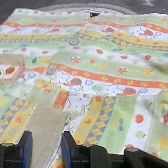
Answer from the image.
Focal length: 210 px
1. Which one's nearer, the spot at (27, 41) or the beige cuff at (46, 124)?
beige cuff at (46, 124)
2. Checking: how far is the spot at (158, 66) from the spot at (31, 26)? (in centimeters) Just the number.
24.0
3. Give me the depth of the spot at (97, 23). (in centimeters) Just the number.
34.0
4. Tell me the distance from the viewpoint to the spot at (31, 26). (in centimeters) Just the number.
36.2
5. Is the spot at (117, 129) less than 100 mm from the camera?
no
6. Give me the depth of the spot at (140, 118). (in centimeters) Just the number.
18.7
